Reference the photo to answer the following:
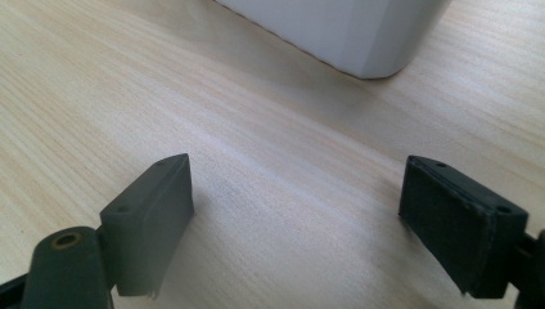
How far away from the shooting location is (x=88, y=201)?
4.18 inches

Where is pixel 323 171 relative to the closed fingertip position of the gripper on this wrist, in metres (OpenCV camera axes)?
(0.012, 0.001, -0.001)

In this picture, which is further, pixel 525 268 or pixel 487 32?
pixel 487 32

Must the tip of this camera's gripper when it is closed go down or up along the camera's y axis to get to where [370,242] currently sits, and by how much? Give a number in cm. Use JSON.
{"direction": "down", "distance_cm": 2.5}

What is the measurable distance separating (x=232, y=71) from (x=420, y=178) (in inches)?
3.77

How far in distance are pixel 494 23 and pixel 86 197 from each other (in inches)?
8.49

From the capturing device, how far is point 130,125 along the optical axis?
12.2 cm

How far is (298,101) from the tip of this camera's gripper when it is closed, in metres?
0.034

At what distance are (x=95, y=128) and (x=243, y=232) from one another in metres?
0.080

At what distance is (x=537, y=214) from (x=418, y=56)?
84 millimetres

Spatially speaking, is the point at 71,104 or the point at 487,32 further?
the point at 487,32

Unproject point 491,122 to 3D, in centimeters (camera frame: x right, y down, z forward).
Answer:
(9.7, -1.4, 12.2)

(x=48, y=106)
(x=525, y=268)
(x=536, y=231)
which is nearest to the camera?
(x=525, y=268)

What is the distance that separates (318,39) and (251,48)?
3.6 cm

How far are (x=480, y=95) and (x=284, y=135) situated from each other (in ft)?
0.307

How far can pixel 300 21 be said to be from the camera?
0.122 m

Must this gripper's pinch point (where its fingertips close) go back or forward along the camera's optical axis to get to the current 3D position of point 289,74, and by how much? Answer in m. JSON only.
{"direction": "forward", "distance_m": 0.022}

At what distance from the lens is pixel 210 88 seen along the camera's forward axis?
13.1 cm

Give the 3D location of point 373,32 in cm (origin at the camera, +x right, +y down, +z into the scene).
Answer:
(3.8, -4.6, 10.5)

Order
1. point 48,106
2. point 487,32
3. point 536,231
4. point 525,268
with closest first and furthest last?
1. point 525,268
2. point 536,231
3. point 48,106
4. point 487,32

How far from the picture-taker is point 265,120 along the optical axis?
12.3 cm

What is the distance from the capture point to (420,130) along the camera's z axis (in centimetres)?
12.0

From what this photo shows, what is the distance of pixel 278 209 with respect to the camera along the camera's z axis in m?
0.105

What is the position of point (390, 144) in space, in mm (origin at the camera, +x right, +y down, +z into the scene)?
(50, -4, 117)

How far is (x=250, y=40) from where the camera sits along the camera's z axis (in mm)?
145

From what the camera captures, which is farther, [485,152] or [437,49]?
[437,49]

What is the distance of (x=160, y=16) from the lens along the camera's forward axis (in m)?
0.154
